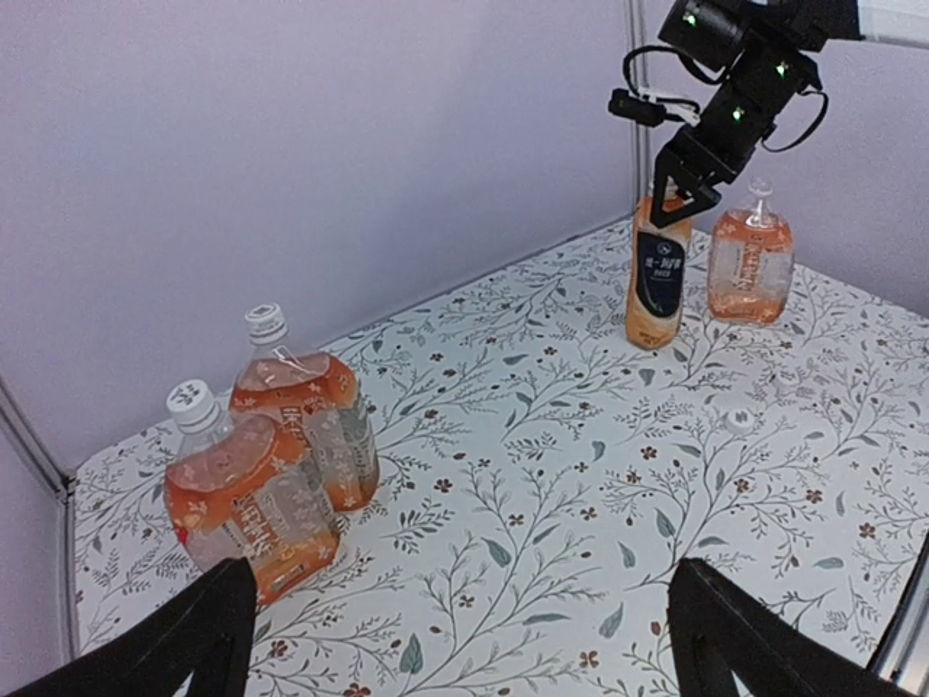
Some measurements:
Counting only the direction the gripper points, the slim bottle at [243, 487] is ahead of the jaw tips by 6 inches.
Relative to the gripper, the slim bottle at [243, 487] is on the left.
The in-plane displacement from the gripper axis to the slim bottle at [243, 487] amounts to 6 inches left and 5 inches down.
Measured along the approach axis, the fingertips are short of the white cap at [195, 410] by 6 inches.
